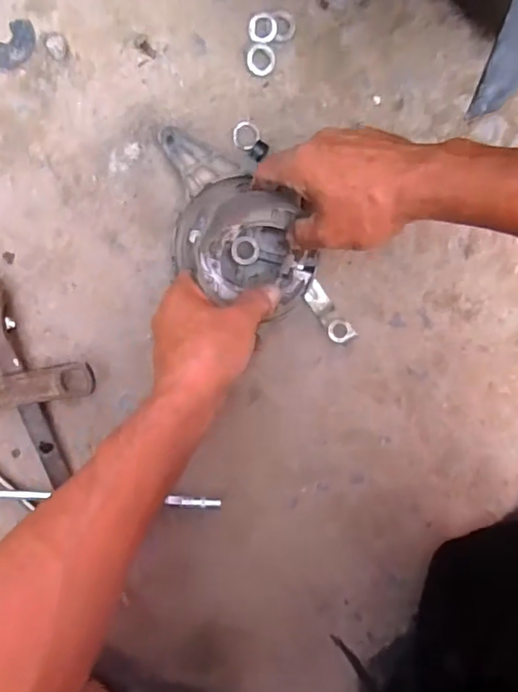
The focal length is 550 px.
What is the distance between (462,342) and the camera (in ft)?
1.727

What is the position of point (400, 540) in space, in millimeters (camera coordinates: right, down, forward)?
(142, 196, 552)

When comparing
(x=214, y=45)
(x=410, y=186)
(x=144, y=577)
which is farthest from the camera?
(x=144, y=577)

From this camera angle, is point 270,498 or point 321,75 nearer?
point 321,75

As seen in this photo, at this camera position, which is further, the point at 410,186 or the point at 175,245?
the point at 175,245

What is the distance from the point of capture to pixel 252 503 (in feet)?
1.748

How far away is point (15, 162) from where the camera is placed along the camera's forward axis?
0.485m

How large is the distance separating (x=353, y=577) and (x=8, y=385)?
0.379 metres

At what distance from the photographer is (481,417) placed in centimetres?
53.8

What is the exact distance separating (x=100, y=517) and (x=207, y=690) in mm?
328

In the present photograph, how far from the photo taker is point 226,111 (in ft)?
1.593

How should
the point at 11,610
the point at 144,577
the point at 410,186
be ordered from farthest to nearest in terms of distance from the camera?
the point at 144,577 → the point at 410,186 → the point at 11,610

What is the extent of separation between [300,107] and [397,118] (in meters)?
0.090

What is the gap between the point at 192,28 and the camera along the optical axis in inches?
18.68

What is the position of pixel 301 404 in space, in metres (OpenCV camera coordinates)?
(0.042, 0.056, 0.530)

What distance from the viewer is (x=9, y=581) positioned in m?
0.288

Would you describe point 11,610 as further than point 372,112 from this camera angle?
No

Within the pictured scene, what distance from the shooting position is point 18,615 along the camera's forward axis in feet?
0.923

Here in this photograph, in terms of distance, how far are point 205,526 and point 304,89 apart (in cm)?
41.3

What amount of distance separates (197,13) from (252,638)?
1.918 feet

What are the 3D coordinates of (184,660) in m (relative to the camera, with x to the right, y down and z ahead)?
(-0.074, 0.310, 0.539)

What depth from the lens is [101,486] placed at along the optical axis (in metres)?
0.328

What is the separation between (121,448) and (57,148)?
29.2 cm
